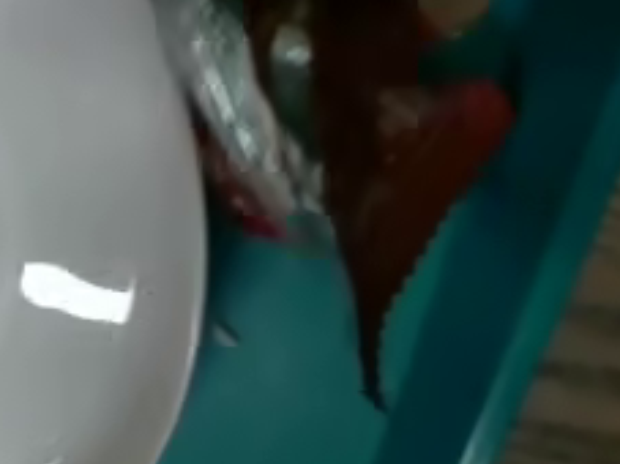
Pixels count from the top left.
what depth is the red shiny wrapper at (413, 124) at
(in centimetres) Round it. Digits only.
=> 12
dist the spot at (421, 356) to the spot at (602, 146) (centimetres)? Round it. Digits only.
=> 5
Tell me which of the spot at (602, 146) and the spot at (211, 394) sits nearer to the lens.
=> spot at (602, 146)
Please tell me the depth of the spot at (260, 298) as seen from the camera. (in centimetres) Round it. Digits only.
=> 16
Depth to the spot at (400, 427), please. (in centimetres) Round it. Digits only.
=> 16
